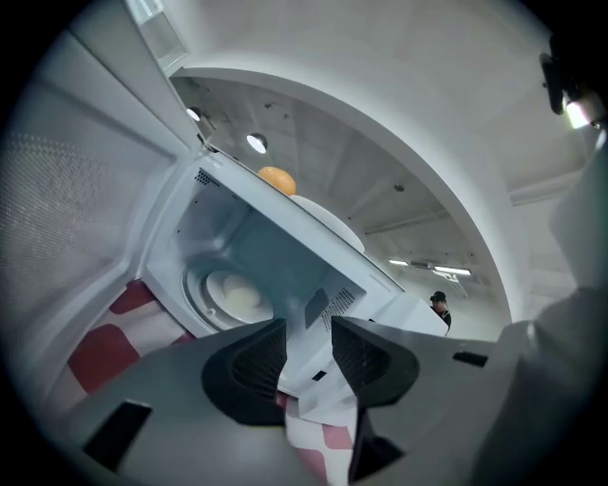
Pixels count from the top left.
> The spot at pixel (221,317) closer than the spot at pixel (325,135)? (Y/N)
Y
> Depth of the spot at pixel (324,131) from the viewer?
It's 2.50 m away.
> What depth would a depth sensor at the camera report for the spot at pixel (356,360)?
It's roughly 0.07 m from the lens.
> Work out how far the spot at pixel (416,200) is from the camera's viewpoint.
Maybe 2.44 m.
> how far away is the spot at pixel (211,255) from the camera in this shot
Somewhere near 0.33 m.
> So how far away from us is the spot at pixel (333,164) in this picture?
About 3.23 m.
